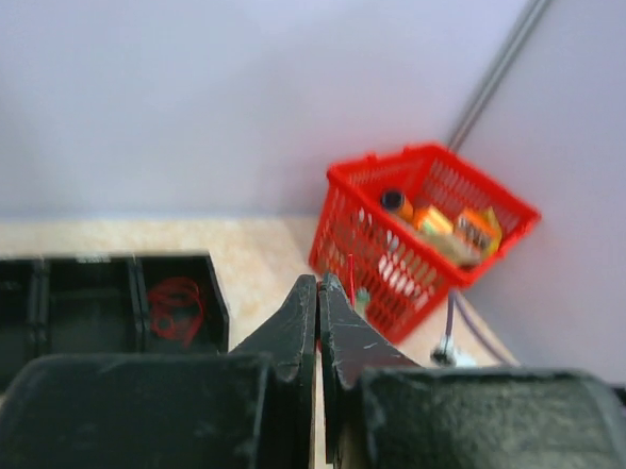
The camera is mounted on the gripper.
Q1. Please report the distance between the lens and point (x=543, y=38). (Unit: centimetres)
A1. Estimated at 87.7 cm.

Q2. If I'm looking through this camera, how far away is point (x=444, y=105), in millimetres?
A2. The depth is 994 mm.

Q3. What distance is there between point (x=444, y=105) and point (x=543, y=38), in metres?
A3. Estimated: 0.241 m.

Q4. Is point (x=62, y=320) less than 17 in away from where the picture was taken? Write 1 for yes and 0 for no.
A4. 0

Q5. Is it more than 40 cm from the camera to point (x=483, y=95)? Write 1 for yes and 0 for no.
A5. 1

